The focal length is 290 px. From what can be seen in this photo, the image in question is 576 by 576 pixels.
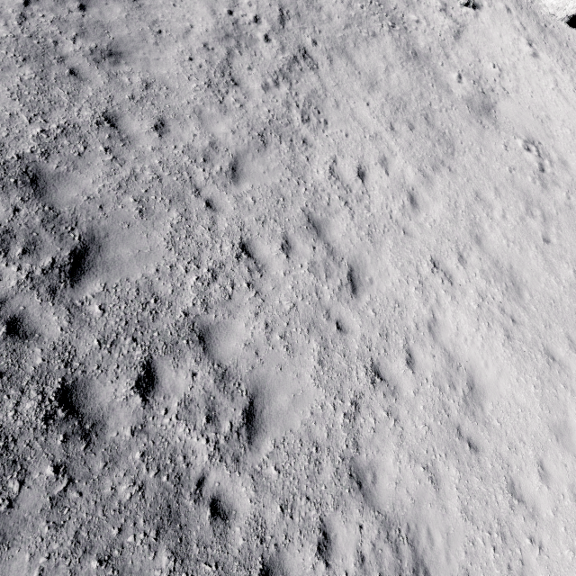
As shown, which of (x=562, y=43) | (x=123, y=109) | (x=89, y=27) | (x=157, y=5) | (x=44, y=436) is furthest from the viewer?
(x=562, y=43)

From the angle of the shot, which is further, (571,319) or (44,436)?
(571,319)

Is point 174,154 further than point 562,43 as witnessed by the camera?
No

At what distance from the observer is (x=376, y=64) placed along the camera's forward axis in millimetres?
12375

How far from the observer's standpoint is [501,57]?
16453mm

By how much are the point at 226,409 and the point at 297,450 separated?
1539 mm

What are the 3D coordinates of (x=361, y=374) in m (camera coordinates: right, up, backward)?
(1.65, -1.95, -6.46)

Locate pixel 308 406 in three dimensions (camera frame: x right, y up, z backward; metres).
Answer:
(0.40, -2.35, -5.73)

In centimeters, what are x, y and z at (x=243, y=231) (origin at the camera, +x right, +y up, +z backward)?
(-104, 131, -671)

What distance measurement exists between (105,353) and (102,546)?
8.43 feet

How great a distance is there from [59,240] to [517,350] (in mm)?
11313

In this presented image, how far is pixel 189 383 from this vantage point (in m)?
5.05

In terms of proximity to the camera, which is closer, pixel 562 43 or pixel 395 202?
pixel 395 202

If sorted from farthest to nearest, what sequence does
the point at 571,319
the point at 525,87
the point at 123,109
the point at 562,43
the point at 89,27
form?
1. the point at 562,43
2. the point at 525,87
3. the point at 571,319
4. the point at 89,27
5. the point at 123,109

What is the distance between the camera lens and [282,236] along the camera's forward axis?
7.10 meters

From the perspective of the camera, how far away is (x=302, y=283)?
6809mm

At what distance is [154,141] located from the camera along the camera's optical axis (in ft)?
21.9

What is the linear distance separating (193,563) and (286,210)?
698 centimetres

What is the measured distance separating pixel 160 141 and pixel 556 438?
40.4 feet

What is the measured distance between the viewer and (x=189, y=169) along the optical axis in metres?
6.78

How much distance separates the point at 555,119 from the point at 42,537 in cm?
2345

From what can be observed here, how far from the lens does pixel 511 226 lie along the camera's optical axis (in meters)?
10.4

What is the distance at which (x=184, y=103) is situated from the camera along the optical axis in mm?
7516
